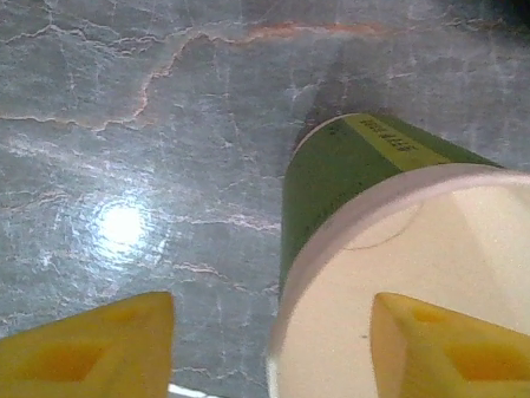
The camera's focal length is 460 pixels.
Along the tool axis, the cup at (362, 170) sits beyond the tool tip by 3 cm.
The side offset from the fingertips to the cup at (362, 170) works out to 2 cm to the right.
